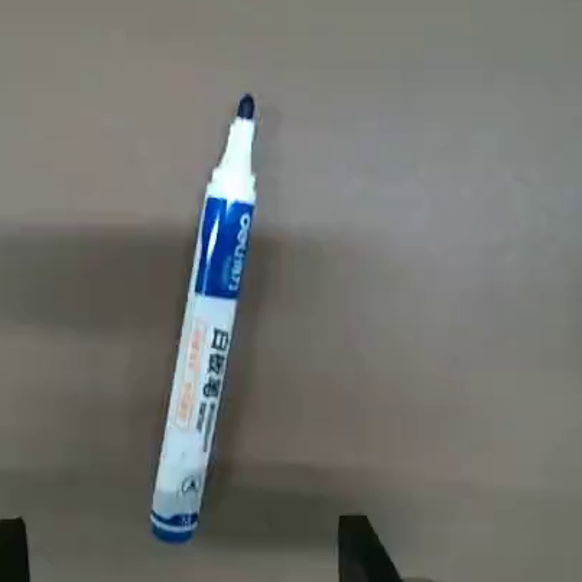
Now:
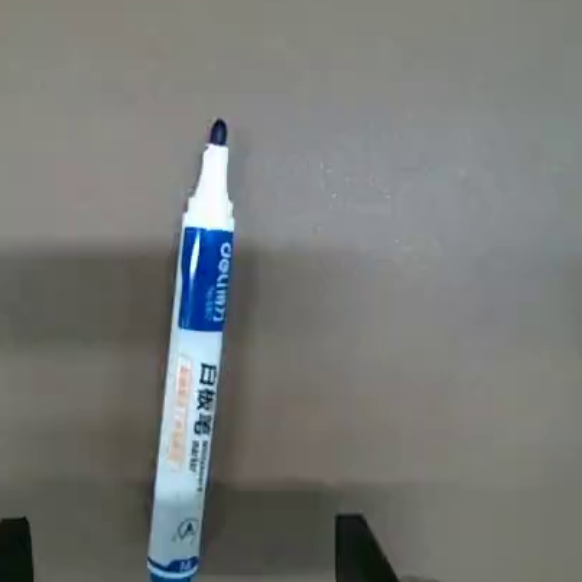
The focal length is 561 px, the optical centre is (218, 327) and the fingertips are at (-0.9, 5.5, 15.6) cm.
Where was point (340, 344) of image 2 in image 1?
[350, 328]
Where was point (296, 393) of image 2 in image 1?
[304, 370]
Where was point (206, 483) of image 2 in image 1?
[211, 445]
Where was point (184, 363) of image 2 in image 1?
[197, 327]
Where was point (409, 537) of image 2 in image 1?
[404, 530]
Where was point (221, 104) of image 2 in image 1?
[250, 81]
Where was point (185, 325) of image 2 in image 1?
[201, 291]
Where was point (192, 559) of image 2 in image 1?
[193, 515]
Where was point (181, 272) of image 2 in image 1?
[201, 240]
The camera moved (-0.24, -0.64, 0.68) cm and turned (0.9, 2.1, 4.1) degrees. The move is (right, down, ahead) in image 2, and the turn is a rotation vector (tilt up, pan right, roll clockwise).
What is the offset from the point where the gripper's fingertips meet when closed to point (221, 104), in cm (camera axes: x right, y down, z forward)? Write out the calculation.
In image 1: (250, 81)
Lens distortion: small
With the camera's turn undone = (250, 81) rotated by (-0.9, -2.1, -4.1) degrees = (212, 91)
Parallax in y = 91 - 104 = -13 px
Pixels from centre = 91 - 327 = -236 px
Depth = (focal length · move down - pixels from centre · move ahead) / parallax = (561 · (-0.64) - (-236) · 0.68) / (-13) = (-359.04 - (-160.48)) / (-13) = -198.56 / (-13) = 15.3 cm
Right of the camera = (x - centre x) · depth / focal length = (221 - 218) · 15.3 / 561 = 0.1 cm
Down from the camera = (y - centre y) · depth / focal length = (104 - 327) · 15.3 / 561 = -6.1 cm
From the fingertips = (right, down, depth) - fingertips = (0.1, -6.1, 15.3) - (-0.9, 5.5, 15.6) = (1.0, -11.6, -0.3) cm
If I closed now, would that point be between the fingertips? no
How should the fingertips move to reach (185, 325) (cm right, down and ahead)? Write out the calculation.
In image 1: (201, 291)
Lens distortion: small
With the camera's turn undone = (201, 291) rotated by (-0.9, -2.1, -4.1) degrees = (178, 302)
Parallax in y = 302 - 325 = -23 px
Pixels from centre = 302 - 327 = -25 px
Depth = (focal length · move down - pixels from centre · move ahead) / parallax = (561 · (-0.64) - (-25) · 0.68) / (-23) = (-359.04 - (-17)) / (-23) = -342.04 / (-23) = 14.9 cm
Right of the camera = (x - centre x) · depth / focal length = (185 - 218) · 14.9 / 561 = -0.9 cm
Down from the camera = (y - centre y) · depth / focal length = (325 - 327) · 14.9 / 561 = -0.1 cm
From the fingertips = (right, down, depth) - fingertips = (-0.9, -0.1, 14.9) - (-0.9, 5.5, 15.6) = (0.0, -5.6, -0.7) cm
If I closed now, would that point be between the fingertips? no
